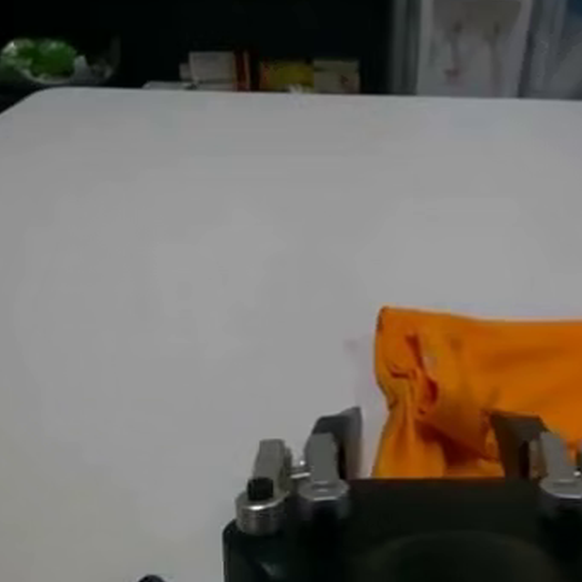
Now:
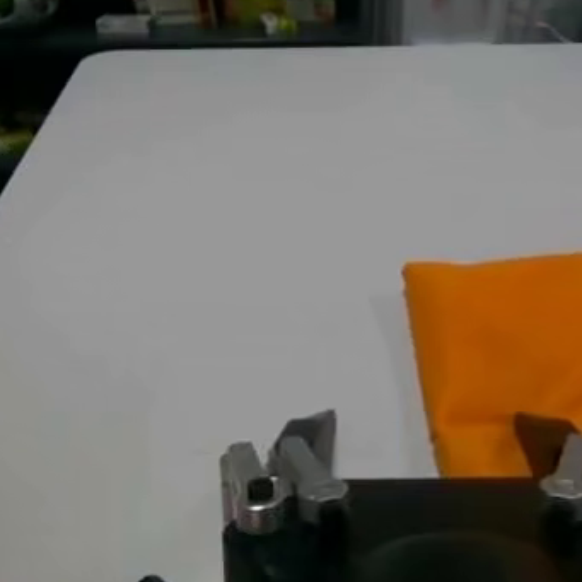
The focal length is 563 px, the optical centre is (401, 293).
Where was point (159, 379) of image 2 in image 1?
out of view
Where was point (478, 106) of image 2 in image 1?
[363, 141]
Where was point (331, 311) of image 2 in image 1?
[100, 288]
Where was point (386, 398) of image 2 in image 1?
[94, 358]
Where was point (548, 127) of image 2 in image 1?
[420, 160]
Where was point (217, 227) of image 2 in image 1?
[51, 218]
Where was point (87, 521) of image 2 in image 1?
out of view
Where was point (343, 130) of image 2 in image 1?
[222, 153]
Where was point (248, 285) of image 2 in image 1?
[41, 263]
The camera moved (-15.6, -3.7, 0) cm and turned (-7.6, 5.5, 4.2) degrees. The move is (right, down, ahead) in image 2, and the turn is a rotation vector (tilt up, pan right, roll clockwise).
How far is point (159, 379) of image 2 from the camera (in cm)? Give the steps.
Same point in image 1: out of view, so can't triangulate
Depth by eye ≈ 24.2 cm
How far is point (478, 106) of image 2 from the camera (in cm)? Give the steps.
Same point in image 1: (363, 141)
Lens distortion: small
Corrected for the turn = (363, 141) rotated by (7.6, -5.5, -4.2) degrees = (290, 60)
Disparity in x = 290 - 478 = -188 px
Pixels from centre = 290 - 401 = -111 px
Depth = (focal length * move right - pixels from centre * move ahead) / disparity = (563 * (-15.6) - (-111) * 0) / (-188) = (-8782.8 - 0) / (-188) = -8782.8 / (-188) = 46.7 cm
